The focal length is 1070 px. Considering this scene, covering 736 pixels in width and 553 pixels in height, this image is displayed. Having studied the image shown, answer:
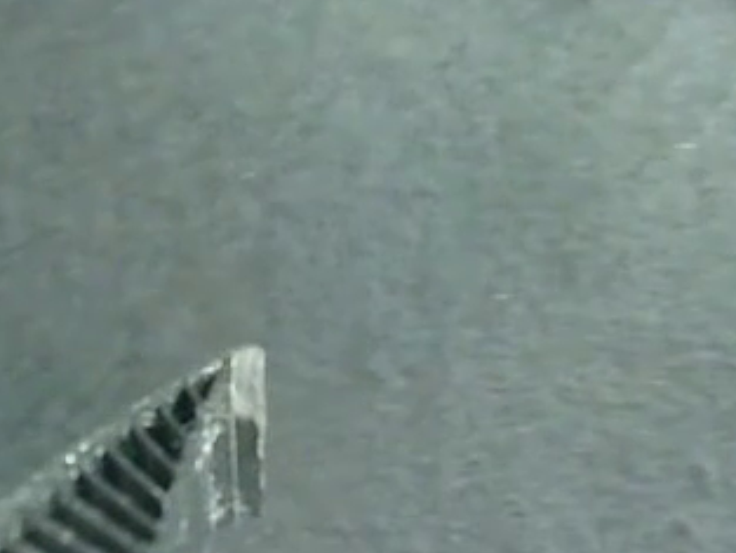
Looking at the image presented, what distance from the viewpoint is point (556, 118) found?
6.62 inches

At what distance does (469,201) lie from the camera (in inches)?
6.40

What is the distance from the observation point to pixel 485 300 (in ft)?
0.53

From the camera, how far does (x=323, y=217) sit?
0.516 feet

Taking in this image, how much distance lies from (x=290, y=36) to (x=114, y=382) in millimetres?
58

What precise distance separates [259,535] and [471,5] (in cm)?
8.7

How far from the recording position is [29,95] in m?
0.15

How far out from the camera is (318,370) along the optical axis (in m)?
0.15

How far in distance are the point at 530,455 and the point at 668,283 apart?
35 millimetres

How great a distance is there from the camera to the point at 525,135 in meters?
0.17

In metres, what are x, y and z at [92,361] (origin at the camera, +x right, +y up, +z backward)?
(-0.038, -0.012, -0.147)

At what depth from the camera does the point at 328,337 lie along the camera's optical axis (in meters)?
0.15

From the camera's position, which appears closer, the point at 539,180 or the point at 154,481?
the point at 154,481

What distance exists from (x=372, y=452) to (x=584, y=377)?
0.04m

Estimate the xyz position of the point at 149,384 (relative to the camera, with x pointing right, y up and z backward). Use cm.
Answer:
(-3.0, -1.5, -14.8)

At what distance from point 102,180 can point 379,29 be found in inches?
1.90

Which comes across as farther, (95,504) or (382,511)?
(382,511)

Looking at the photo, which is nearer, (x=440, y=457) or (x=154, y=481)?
(x=154, y=481)

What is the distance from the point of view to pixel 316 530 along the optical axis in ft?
0.49

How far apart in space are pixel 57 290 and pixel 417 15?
69 millimetres

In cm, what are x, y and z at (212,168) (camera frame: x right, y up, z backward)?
(-2.3, 1.6, -15.5)
